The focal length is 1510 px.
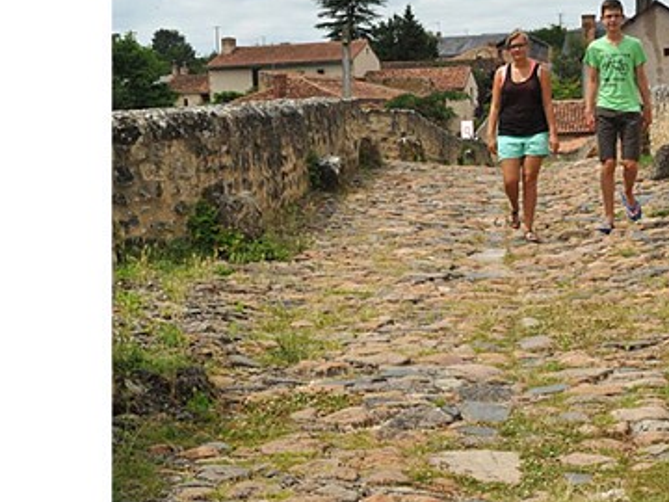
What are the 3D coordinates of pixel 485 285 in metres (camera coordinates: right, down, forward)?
(1.03, 0.23, 10.24)

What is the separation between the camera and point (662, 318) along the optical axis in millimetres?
8547

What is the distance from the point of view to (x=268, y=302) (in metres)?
9.86

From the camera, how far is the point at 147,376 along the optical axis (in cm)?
705

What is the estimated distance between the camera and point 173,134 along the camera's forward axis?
11.4m

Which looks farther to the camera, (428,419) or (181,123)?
(181,123)

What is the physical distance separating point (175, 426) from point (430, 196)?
1034 cm

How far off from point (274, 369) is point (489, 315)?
1.78 meters

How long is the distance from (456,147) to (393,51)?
4651cm

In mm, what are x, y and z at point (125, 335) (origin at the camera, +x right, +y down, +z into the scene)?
(-1109, 449, 8116)

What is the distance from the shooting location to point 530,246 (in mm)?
12137

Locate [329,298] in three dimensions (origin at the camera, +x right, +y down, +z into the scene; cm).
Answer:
(-3, 32, 1007)

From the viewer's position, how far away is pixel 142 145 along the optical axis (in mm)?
11098

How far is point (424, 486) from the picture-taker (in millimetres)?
5746

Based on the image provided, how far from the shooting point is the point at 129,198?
1107 centimetres

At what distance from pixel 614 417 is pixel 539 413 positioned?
346 mm

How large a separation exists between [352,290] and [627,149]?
8.58ft

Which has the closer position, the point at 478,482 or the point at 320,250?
the point at 478,482

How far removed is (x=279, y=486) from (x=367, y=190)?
11492 millimetres

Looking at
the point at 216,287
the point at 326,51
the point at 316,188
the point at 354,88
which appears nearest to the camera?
the point at 216,287

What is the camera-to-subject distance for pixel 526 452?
618 centimetres

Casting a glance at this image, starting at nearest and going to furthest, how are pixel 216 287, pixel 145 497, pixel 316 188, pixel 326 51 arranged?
pixel 145 497
pixel 216 287
pixel 316 188
pixel 326 51

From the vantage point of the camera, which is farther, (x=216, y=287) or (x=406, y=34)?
(x=406, y=34)
